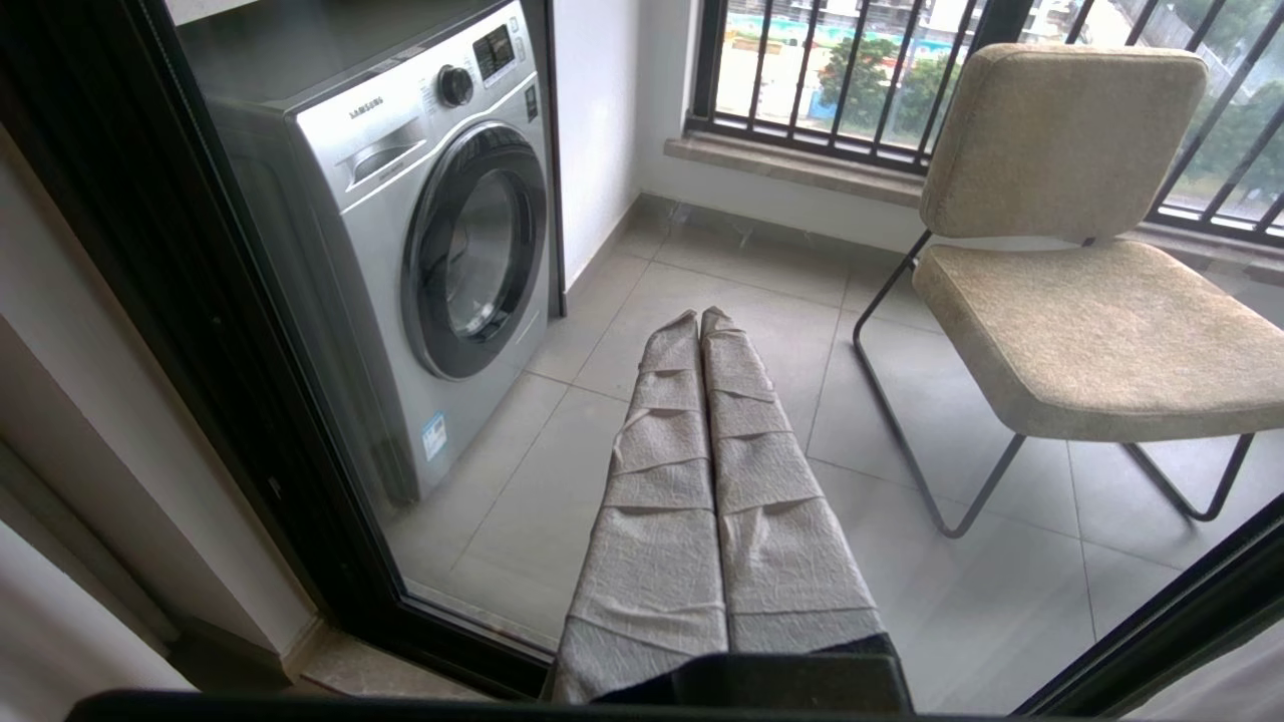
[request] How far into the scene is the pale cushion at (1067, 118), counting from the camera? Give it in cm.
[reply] It's about 128.9 cm away.
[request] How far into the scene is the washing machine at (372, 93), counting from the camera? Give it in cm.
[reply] It's about 86.3 cm away.
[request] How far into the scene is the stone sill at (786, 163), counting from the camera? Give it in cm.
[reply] It's about 188.6 cm away.
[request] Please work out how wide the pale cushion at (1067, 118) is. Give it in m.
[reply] It's about 0.512 m across.
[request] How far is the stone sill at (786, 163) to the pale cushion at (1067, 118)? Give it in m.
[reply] 0.744 m
